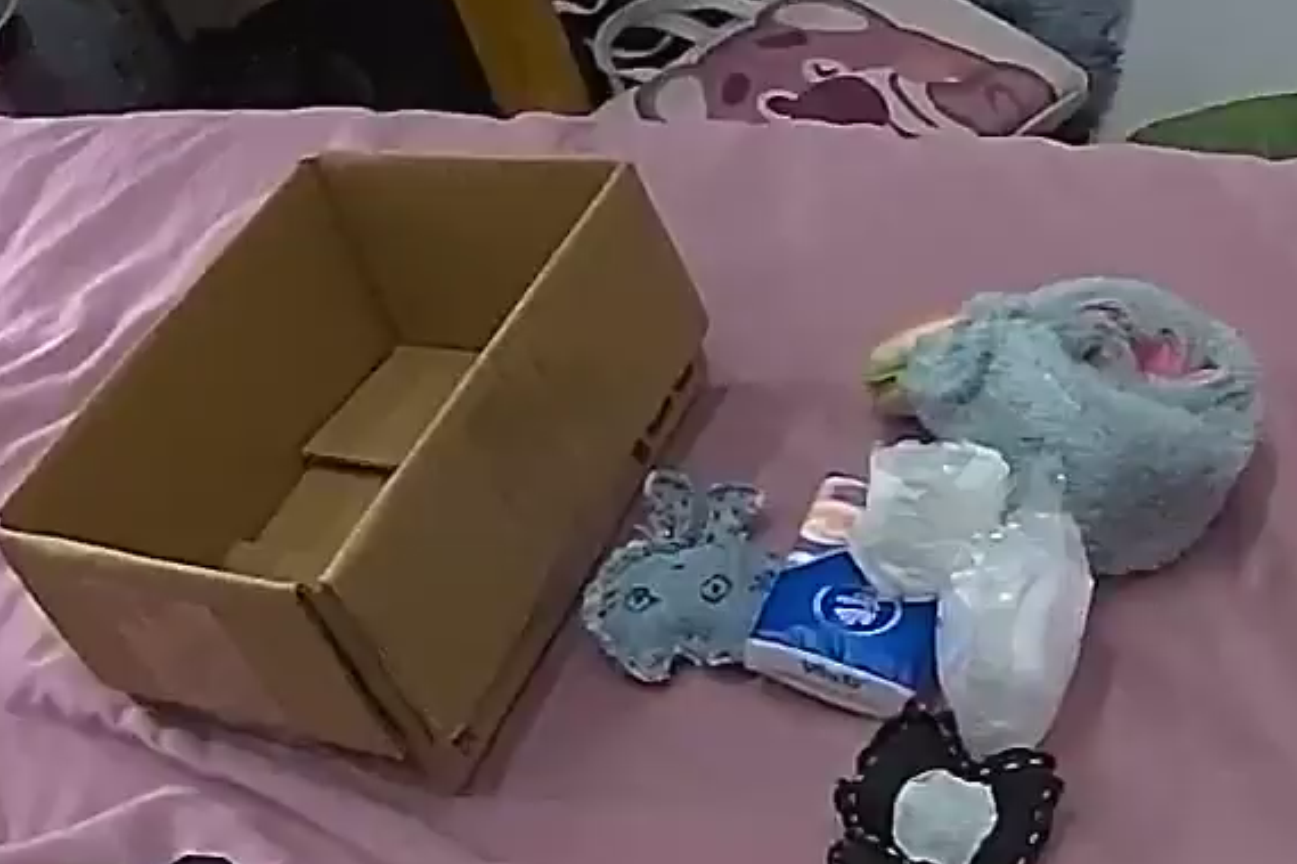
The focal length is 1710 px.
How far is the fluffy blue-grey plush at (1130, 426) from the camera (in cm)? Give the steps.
Actual span ≈ 9.6 cm
Edges: (966, 303), (1230, 502)
Apparent span = √((1230 − 966)² + (502 − 303)²) = 331 px
Distance from the camera = focal length × actual span ÷ apparent span = 1710 × 9.6 ÷ 331 = 49.6 cm
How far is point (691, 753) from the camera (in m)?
0.487
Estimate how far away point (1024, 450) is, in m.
0.472
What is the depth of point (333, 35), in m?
1.468
